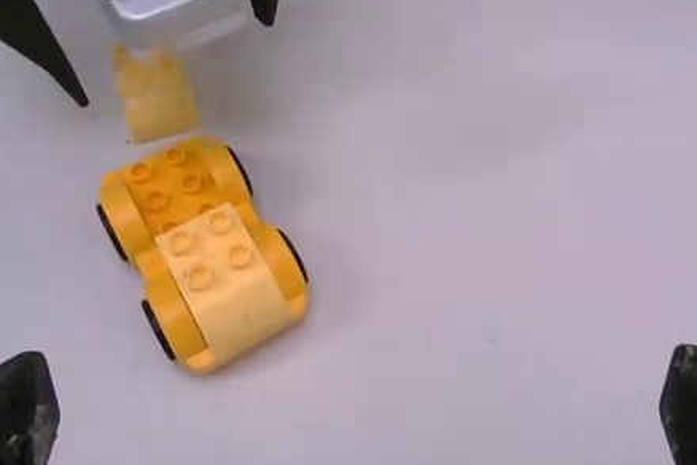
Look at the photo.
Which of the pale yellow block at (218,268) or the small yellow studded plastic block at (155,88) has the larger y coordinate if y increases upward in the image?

The small yellow studded plastic block

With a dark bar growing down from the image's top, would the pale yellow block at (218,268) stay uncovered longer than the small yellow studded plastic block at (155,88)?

Yes

